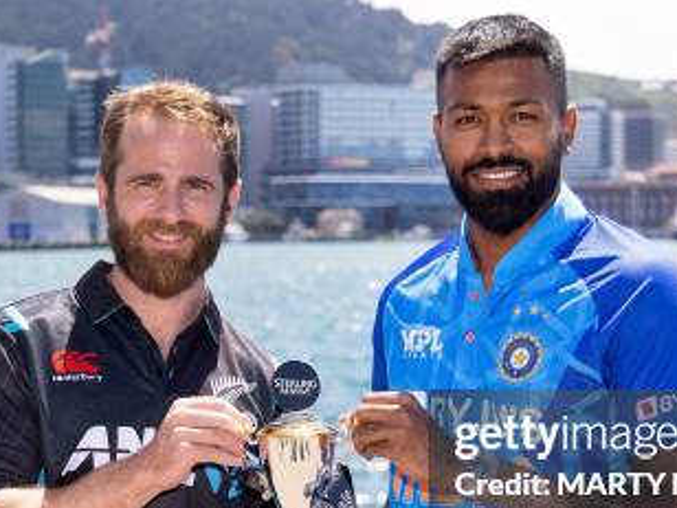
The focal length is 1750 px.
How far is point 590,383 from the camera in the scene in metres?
3.62

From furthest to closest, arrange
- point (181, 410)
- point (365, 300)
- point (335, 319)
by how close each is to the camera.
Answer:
point (365, 300) → point (335, 319) → point (181, 410)

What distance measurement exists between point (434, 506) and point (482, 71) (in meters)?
0.93

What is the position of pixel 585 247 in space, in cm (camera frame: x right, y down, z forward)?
(52, -1, 369)

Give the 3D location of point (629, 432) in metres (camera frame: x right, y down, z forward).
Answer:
(0.60, 0.36, 3.59)

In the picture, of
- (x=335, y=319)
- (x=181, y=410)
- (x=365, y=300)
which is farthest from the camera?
(x=365, y=300)

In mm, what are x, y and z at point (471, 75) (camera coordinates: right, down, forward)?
(283, -379, 3755)

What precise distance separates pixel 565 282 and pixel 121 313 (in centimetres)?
101

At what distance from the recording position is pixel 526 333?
365cm

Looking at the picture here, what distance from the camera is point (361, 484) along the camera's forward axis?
21.5 m

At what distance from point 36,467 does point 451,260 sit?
102 cm

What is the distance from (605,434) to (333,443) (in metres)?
0.57

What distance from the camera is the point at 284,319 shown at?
61.8m

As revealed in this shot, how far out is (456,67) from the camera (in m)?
3.79

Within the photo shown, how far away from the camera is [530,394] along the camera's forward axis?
11.9ft

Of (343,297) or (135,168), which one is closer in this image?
(135,168)

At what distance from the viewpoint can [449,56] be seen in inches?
150

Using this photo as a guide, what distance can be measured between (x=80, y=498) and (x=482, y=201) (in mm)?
1059

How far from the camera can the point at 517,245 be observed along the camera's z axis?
376cm

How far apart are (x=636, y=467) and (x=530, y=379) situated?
281 mm

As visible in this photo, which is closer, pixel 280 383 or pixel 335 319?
pixel 280 383

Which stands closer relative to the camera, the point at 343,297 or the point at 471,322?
the point at 471,322

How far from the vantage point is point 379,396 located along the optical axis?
3.46 m
